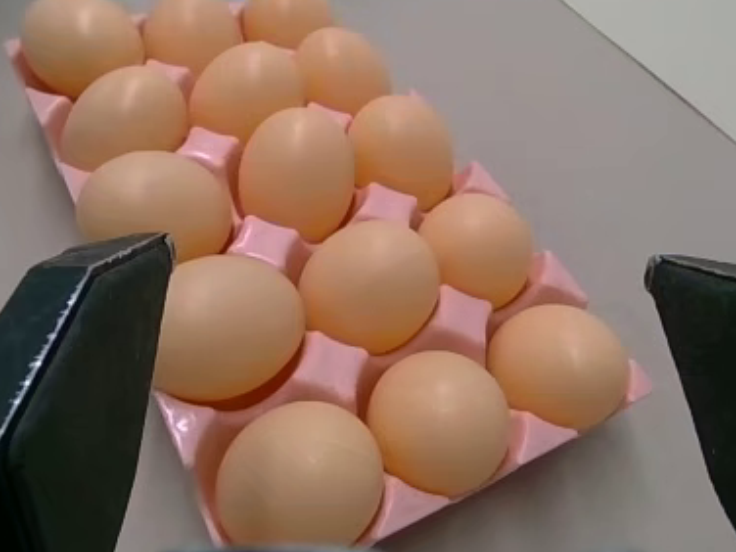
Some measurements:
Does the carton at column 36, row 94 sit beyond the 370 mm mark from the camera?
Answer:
No
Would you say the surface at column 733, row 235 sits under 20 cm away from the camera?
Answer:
No
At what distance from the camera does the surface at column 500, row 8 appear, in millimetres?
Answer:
~433 mm
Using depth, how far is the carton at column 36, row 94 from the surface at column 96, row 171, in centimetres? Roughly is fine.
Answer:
~6 cm
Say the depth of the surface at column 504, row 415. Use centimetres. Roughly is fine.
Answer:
~22 cm
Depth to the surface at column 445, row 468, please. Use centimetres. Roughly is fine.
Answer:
~21 cm
